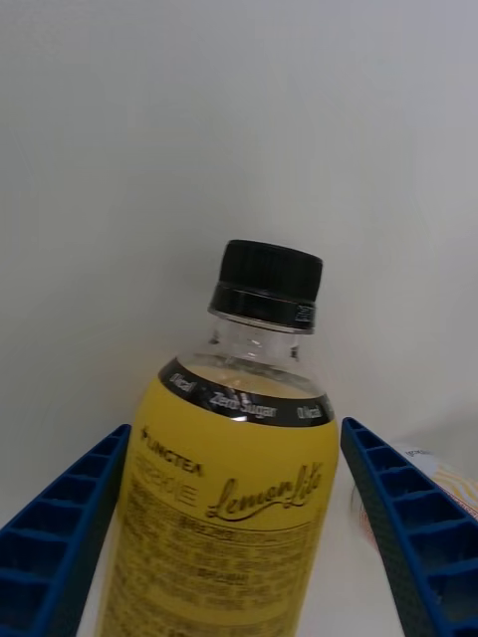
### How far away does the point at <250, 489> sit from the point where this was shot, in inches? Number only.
3.9

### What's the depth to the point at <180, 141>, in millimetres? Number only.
136

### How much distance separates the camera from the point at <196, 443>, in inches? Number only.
3.9

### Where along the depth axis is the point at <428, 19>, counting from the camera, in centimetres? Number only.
16.2

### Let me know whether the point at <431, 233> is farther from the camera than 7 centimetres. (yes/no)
yes

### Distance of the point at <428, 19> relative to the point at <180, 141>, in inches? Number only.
4.8

